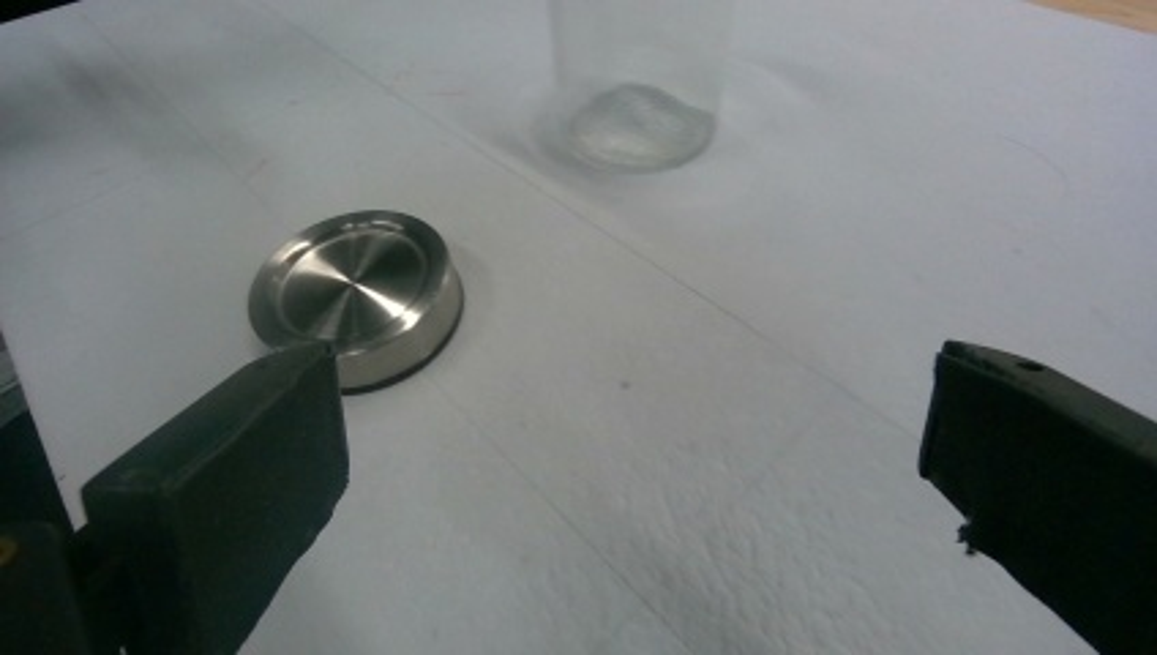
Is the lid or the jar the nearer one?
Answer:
lid
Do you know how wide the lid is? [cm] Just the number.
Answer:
6.7
